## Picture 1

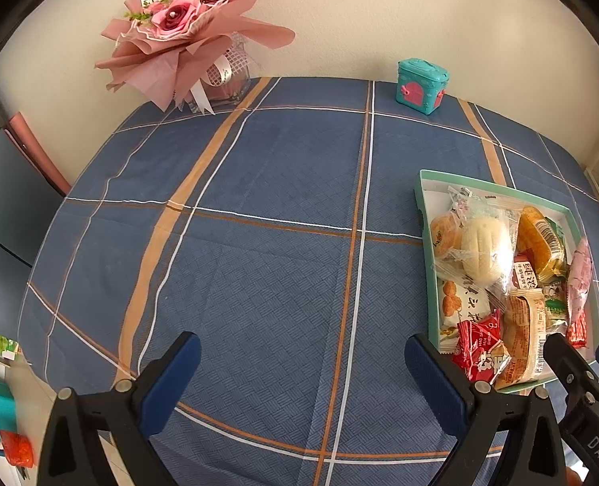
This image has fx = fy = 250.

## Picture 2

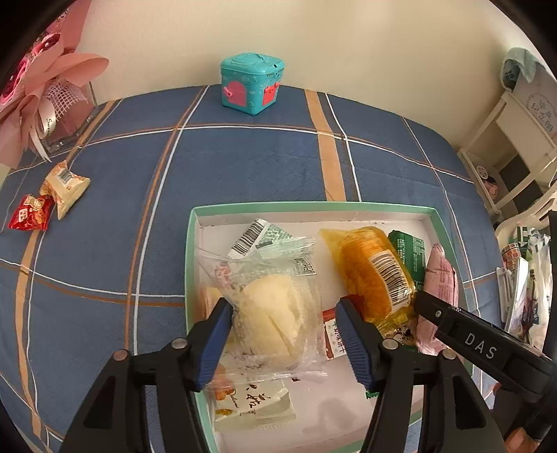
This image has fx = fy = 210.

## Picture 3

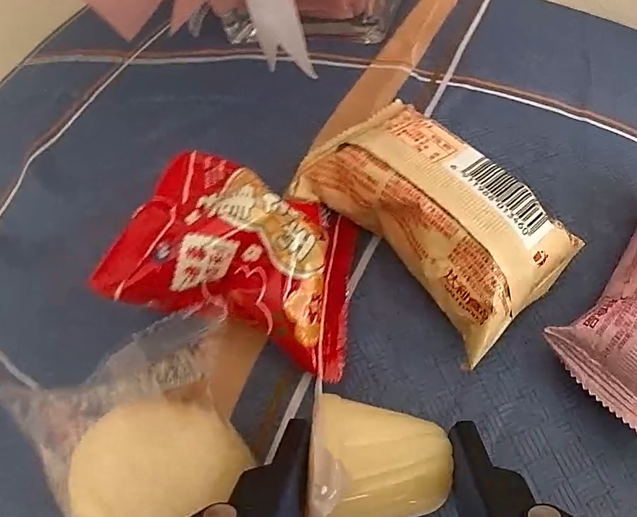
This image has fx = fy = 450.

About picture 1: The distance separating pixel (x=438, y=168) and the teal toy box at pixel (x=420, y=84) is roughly 16.9cm.
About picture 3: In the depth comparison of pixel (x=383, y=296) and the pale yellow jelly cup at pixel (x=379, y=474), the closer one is the pale yellow jelly cup at pixel (x=379, y=474).
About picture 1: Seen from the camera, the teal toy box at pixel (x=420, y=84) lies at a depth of 30.8cm.
